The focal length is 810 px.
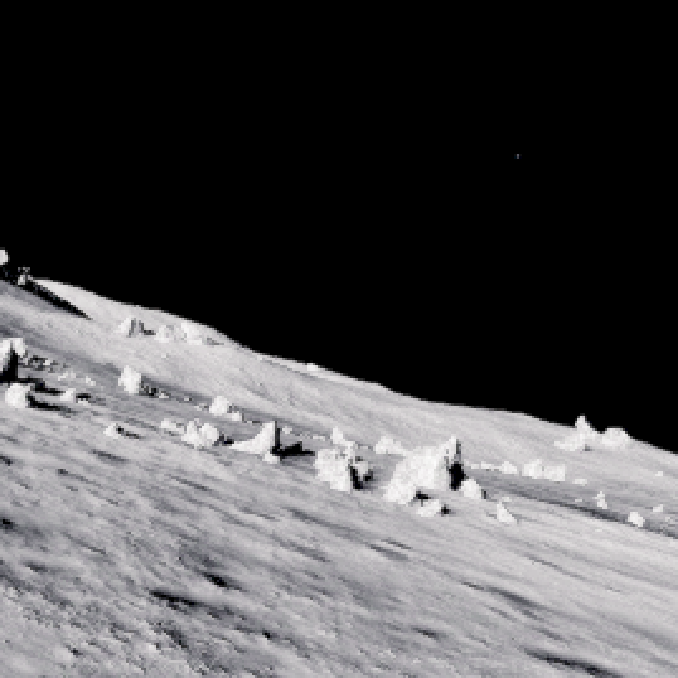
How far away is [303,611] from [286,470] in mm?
10549

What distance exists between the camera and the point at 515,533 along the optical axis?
54.8 ft

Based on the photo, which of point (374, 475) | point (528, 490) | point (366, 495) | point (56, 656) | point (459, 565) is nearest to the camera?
point (56, 656)

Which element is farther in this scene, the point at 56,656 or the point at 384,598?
the point at 384,598

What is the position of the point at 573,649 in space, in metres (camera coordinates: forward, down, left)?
(9.39, 3.68, -2.73)

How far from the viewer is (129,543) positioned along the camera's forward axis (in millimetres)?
9478

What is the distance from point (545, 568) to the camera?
1377 cm

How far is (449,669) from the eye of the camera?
7.70 metres

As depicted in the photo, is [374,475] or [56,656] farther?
[374,475]

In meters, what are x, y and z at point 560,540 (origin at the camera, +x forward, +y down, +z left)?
(16.96, 4.34, -4.65)

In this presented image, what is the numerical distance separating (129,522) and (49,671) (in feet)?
16.4

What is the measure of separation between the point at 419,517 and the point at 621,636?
6024 millimetres

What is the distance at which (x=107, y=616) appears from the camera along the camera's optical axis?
687 centimetres

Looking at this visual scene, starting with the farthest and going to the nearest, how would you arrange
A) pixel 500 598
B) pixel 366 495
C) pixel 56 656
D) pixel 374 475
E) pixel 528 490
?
1. pixel 528 490
2. pixel 374 475
3. pixel 366 495
4. pixel 500 598
5. pixel 56 656

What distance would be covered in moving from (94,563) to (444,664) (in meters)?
3.73

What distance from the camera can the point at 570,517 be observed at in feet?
66.8

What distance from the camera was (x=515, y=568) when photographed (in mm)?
13230

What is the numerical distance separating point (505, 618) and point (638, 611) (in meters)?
3.32

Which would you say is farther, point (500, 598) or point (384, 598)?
point (500, 598)

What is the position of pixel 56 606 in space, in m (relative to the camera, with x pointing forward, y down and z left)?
(6.81, 2.34, 2.44)

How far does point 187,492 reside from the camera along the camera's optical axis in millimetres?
13551

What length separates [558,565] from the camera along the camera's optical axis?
14226 mm

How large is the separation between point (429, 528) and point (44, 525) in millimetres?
8030
